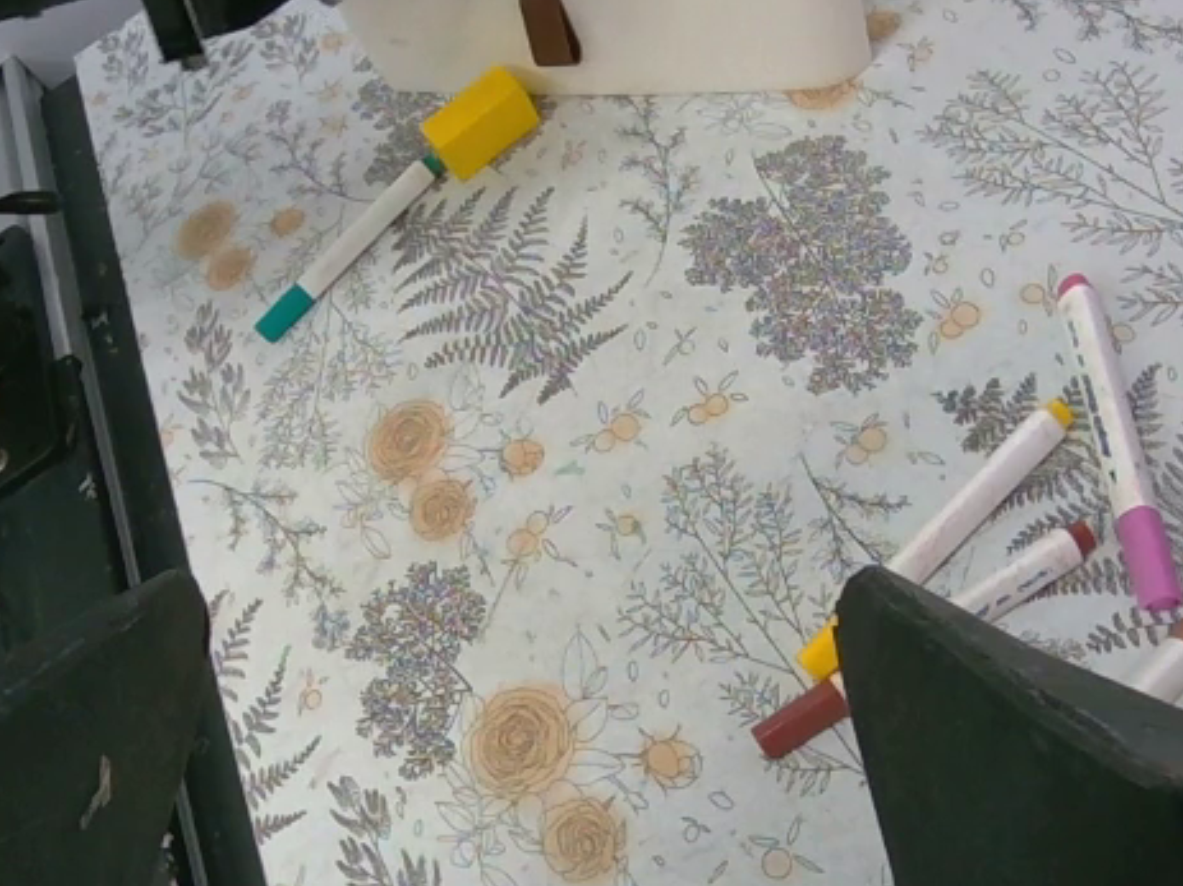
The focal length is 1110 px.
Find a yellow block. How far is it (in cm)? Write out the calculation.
Location: (489, 113)
Endpoints: (438, 155), (523, 90)
Apparent size = √((523 - 438)² + (155 - 90)²) = 107 px
True size ≈ 5.2 cm
Depth = focal length × true size / apparent size = 1110 × 5.2 / 107 = 53.9 cm
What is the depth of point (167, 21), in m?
0.378
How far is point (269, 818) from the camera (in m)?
0.414
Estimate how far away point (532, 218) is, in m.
0.515
